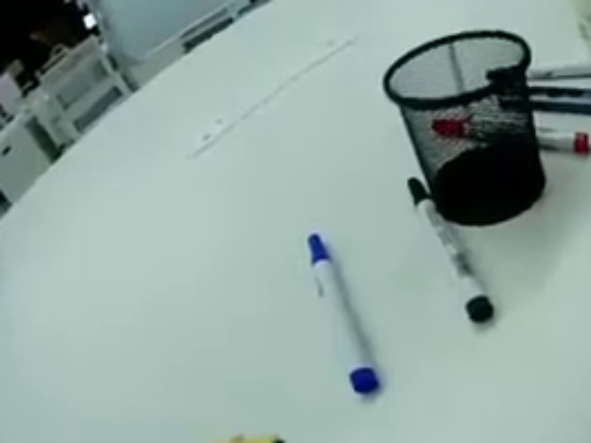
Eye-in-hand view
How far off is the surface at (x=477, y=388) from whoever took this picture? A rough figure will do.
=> 21 cm
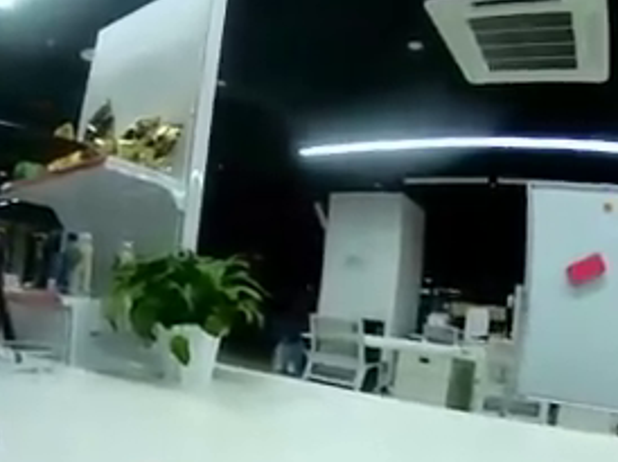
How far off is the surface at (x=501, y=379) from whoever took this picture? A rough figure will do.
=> 301 cm
